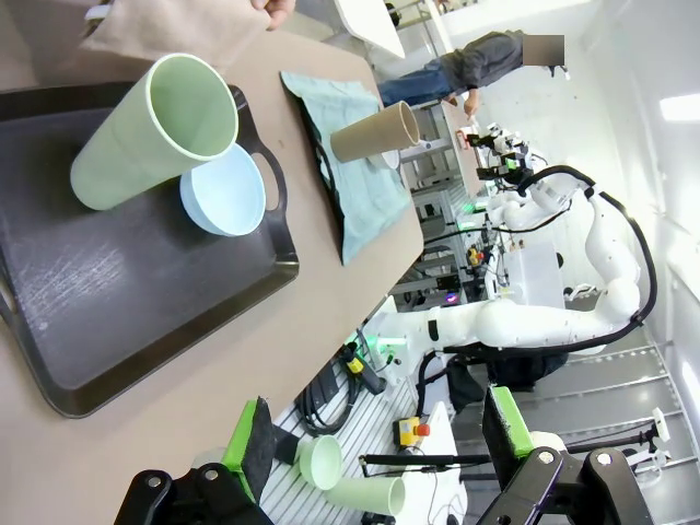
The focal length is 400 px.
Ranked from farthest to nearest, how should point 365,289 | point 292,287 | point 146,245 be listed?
point 365,289 > point 292,287 > point 146,245

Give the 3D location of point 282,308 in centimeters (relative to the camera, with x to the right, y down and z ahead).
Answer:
(-9.6, 5.8, 56.0)

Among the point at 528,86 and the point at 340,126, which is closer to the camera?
the point at 340,126

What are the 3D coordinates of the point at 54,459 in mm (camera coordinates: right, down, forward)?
(-251, 162, 240)

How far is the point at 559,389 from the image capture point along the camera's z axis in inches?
136.31

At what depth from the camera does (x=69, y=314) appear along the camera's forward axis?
0.286 meters

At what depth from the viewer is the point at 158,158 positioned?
0.795 ft

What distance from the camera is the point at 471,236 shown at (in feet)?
8.609

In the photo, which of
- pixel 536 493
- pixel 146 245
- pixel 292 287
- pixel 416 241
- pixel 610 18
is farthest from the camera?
pixel 610 18

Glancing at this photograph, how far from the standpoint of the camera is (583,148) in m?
3.773

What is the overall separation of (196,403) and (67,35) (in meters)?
0.430

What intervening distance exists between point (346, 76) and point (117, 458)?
35.67 inches

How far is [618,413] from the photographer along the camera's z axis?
2.926 meters

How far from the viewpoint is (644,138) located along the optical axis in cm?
317.4

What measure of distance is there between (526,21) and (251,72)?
3999mm

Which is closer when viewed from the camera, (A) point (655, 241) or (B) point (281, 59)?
(B) point (281, 59)

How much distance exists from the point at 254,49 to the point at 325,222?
0.330 meters

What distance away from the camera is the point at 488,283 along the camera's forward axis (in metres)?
2.454

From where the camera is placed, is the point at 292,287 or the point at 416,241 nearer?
the point at 292,287

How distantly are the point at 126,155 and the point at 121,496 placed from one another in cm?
30.3

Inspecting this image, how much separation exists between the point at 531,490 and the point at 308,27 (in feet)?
10.222

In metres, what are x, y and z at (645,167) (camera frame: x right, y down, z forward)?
(3.123, -1.063, 3.295)

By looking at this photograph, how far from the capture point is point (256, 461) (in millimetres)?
108
